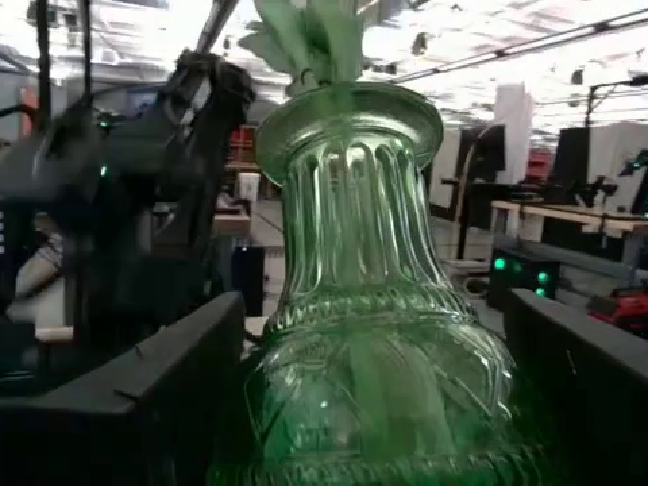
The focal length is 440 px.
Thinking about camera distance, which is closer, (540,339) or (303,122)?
(540,339)

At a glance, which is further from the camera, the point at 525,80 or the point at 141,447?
the point at 525,80

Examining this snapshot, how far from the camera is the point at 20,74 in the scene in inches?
160.35

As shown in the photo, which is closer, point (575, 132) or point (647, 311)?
point (647, 311)

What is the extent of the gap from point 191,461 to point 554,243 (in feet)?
12.90

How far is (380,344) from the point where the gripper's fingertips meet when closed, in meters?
0.03

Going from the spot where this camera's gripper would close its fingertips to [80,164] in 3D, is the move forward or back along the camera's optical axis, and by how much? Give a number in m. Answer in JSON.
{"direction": "forward", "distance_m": 0.182}

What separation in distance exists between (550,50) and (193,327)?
5.03 meters

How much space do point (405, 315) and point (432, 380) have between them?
13 millimetres

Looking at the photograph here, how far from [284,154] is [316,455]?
69mm

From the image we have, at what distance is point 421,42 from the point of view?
4.82 meters

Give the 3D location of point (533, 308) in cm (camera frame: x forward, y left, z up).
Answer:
(9.2, -4.4, -1.4)

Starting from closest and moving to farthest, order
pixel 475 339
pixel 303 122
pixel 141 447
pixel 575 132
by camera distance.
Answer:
pixel 141 447, pixel 475 339, pixel 303 122, pixel 575 132

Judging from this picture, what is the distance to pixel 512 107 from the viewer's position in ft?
14.04

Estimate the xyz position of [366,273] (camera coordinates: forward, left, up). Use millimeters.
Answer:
(90, -9, -6)

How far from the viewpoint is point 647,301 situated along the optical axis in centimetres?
267.9

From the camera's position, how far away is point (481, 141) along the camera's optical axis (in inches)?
157.82

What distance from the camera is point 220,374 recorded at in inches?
3.43

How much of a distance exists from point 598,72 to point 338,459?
4859 mm

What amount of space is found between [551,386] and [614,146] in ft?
14.44

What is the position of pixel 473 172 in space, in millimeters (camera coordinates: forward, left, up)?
(4053, -1383, 659)

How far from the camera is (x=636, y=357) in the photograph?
72 millimetres

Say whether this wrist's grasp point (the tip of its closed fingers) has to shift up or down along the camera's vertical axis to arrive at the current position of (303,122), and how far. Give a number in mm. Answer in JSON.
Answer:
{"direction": "up", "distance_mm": 47}

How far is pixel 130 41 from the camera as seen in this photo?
4.07 metres

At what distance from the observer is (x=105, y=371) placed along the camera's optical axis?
66mm

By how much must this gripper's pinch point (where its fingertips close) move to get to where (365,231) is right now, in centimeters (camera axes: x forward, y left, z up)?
(-1.5, 0.2, 2.0)

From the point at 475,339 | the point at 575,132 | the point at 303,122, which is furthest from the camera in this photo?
the point at 575,132
